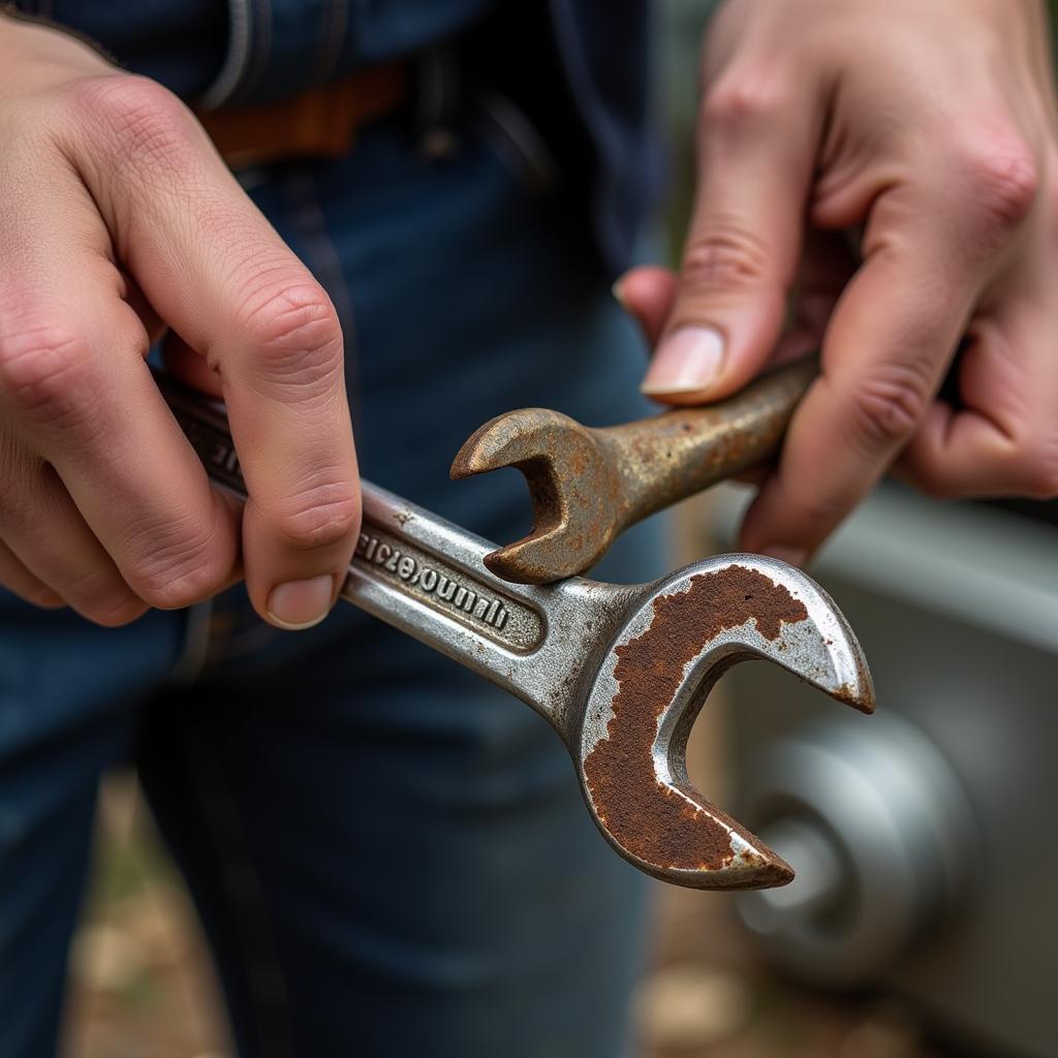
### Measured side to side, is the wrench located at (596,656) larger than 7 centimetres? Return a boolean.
false

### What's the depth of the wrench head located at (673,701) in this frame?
Approximately 38.9 centimetres.

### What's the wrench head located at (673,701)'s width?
roughly 6.1 centimetres

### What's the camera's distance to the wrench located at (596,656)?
The wrench located at (596,656) sits about 39.9 centimetres away.

